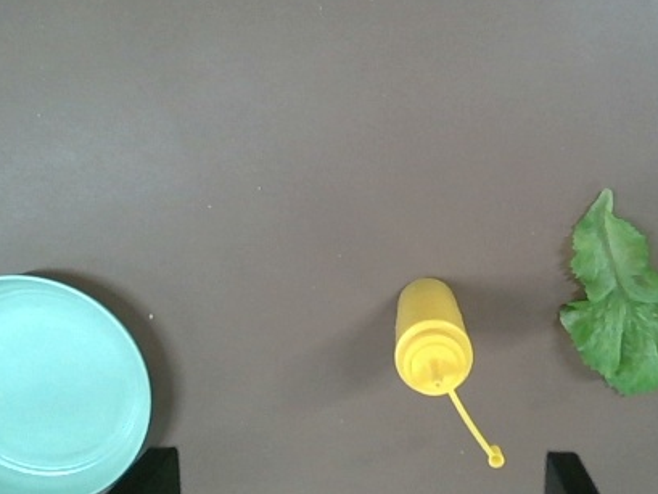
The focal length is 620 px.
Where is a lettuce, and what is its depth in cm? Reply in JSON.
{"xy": [634, 309], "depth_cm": 51.2}
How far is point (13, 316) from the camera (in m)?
0.51
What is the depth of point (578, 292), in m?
0.52
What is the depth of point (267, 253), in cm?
50.9
